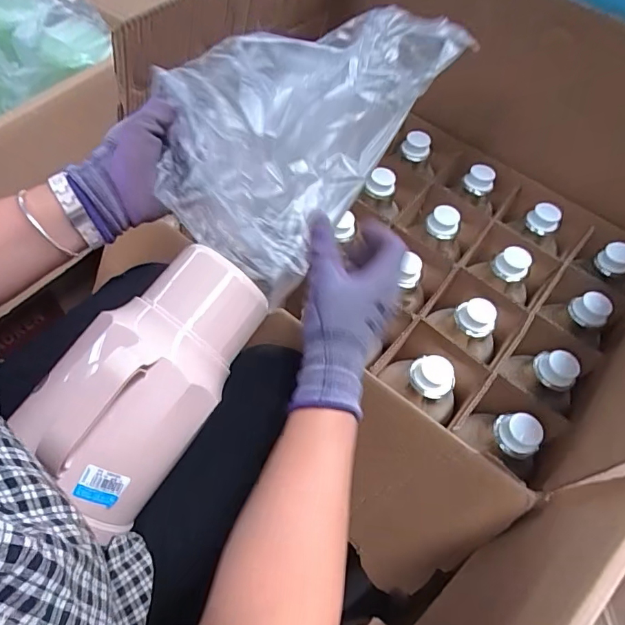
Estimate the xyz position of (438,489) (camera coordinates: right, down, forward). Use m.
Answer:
(0.151, 0.214, 0.569)

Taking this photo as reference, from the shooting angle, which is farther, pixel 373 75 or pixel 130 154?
pixel 373 75

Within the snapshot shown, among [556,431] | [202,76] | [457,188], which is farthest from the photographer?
[457,188]

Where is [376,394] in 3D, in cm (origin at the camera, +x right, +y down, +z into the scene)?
(7.7, 10.1, 57.9)

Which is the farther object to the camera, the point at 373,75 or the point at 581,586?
the point at 373,75

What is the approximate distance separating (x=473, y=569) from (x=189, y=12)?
0.706 meters

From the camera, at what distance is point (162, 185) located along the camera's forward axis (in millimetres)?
415

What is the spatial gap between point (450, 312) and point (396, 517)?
0.298m

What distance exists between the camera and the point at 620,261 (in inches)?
29.52

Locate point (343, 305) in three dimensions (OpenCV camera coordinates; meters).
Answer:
(0.023, -0.004, 0.385)

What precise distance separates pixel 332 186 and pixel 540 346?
0.386 metres

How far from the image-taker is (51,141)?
0.619 m

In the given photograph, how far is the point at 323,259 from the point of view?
390mm

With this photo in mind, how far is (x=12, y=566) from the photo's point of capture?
0.153 meters

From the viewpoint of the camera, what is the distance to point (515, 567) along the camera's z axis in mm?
467

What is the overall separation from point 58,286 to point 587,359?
0.788 m

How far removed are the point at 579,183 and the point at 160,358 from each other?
40.55 inches

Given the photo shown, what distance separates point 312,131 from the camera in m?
0.464

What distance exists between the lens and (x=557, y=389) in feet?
2.032

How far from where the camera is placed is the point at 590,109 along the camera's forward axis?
0.930m

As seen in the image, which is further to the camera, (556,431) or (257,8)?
(257,8)

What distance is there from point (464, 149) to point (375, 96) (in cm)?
41.6

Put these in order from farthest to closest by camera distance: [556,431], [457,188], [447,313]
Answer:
[457,188] > [447,313] > [556,431]
